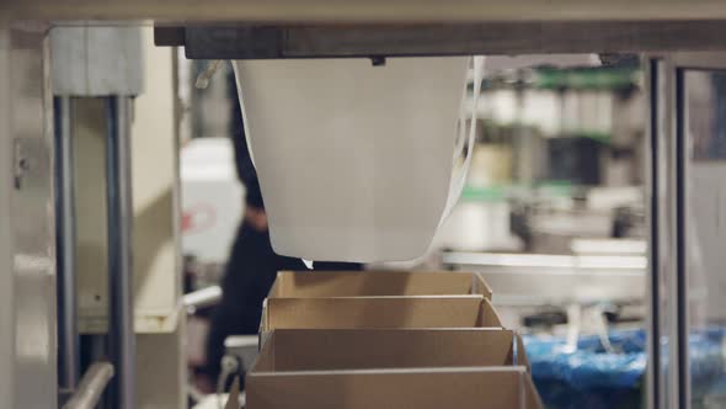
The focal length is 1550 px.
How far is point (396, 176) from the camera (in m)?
1.64
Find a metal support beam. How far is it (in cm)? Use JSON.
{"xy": [67, 249], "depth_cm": 237.0}
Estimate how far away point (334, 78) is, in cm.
160.8
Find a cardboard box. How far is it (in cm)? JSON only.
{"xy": [379, 313], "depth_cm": 191.0}
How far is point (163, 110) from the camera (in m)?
3.03
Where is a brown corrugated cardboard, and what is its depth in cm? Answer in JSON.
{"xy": [388, 349], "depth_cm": 173.2}
